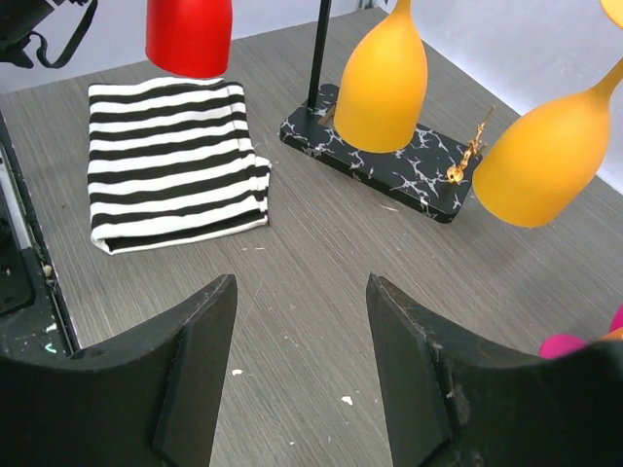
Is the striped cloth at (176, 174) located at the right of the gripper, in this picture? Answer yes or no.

no

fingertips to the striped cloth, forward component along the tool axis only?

approx. 28.1 centimeters

